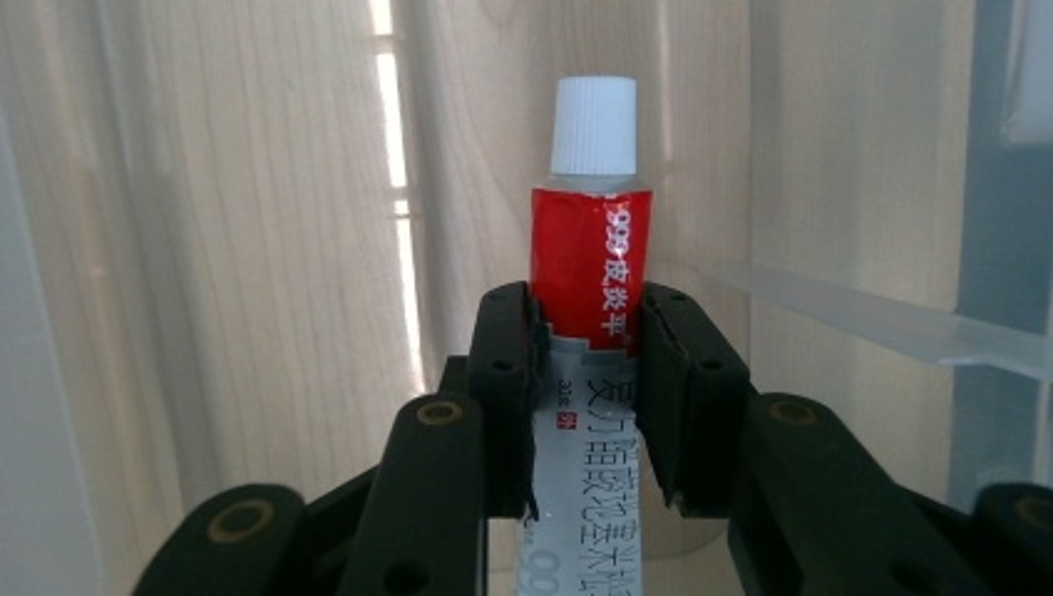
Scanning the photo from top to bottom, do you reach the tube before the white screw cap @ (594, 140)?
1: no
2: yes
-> 1
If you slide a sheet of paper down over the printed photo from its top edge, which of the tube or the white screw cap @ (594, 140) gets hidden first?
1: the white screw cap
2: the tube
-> 1
